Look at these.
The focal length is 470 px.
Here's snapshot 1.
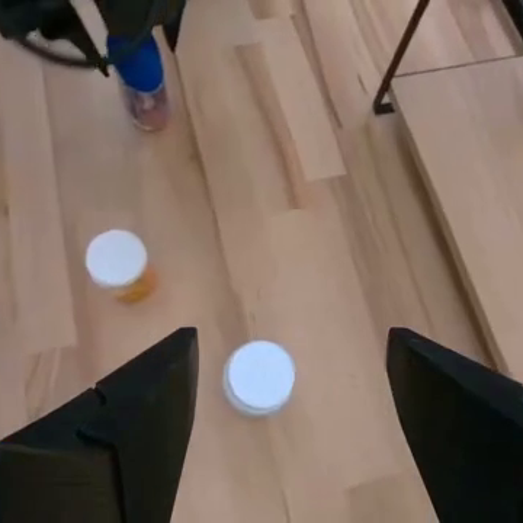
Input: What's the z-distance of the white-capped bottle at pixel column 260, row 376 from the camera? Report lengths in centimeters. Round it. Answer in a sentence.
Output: It's 30cm away.
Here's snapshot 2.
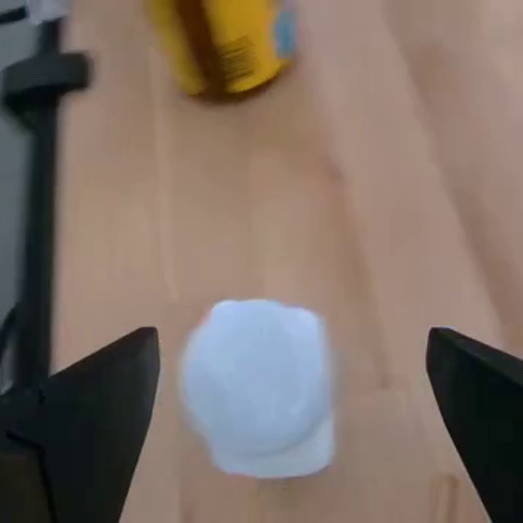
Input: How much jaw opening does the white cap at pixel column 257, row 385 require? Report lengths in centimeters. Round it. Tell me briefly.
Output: 4cm or so.
